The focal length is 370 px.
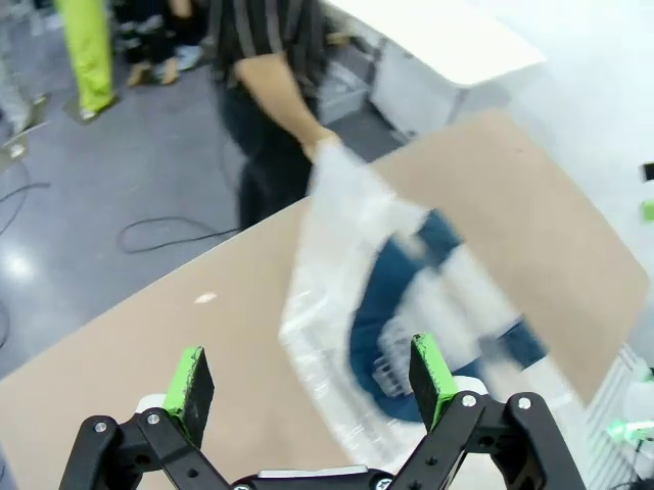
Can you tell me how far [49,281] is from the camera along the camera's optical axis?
137.1 centimetres

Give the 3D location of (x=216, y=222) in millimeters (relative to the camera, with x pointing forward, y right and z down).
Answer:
(1596, -533, -189)

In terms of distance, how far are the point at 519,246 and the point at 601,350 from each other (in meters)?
0.247

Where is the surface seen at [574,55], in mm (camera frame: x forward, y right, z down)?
(925, 819, -711)

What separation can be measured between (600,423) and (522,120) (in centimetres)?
116.5

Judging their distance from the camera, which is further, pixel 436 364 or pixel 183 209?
pixel 183 209

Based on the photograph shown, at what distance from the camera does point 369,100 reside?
2.037 m

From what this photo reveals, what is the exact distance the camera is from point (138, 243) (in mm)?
1511

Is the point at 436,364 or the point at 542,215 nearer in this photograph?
the point at 436,364

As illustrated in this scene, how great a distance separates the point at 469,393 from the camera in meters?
0.096

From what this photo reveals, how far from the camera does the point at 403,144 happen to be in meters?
1.959

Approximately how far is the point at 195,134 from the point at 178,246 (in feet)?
2.389

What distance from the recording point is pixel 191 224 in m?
1.581

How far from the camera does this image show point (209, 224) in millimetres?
1590

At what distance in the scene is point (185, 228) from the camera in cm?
157.1

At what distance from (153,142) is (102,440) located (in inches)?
82.64

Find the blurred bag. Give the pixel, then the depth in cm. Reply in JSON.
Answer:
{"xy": [410, 295], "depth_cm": 30.8}

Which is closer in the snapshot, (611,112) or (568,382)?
(568,382)
